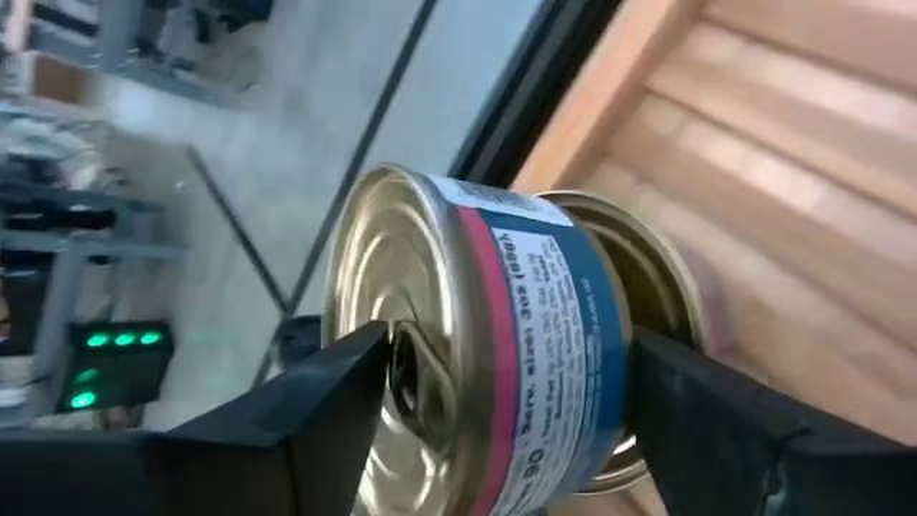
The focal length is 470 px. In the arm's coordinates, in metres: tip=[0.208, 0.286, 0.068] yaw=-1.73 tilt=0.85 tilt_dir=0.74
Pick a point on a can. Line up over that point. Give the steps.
Can: pixel (466, 263)
Spot straight below the gripper: (505, 343)
Gap right in the picture ≈ 0.012 m, ignoring height (the point only appears left of the landing spot because of the viewpoint)
Gap up in the picture ≈ 0.015 m
Picture right, in the arm's axes = (cos(yaw), sin(yaw)) = (cos(-1.73), sin(-1.73)) = (-0.159, -0.987)
Picture up, in the arm's axes = (-sin(yaw), cos(yaw)) = (0.987, -0.159)
Move = gap right × picture right + gap up × picture up = 0.012 × (-0.159, -0.987) + 0.015 × (0.987, -0.159) = (0.013, -0.014) m
New position = tip + move = (0.208, 0.286) + (0.013, -0.014) = (0.221, 0.272) m
Length of the move = √(0.013² + (-0.014)²) = 0.019 m
Lined up to begin with (within 0.02 m)? 0.019 < 0.02, so yes
